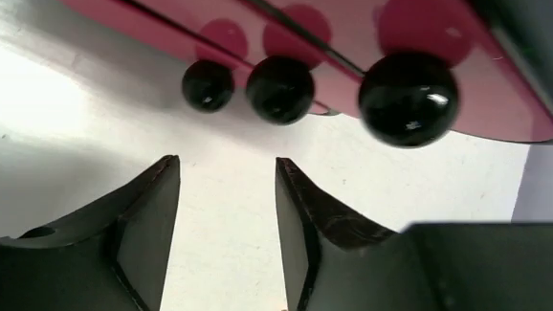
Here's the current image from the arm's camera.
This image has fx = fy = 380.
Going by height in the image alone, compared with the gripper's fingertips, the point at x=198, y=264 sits lower.
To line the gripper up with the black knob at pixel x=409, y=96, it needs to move 56 millimeters to the right.
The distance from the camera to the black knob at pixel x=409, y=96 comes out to 112 millimeters.
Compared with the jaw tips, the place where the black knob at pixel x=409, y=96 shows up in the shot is higher.
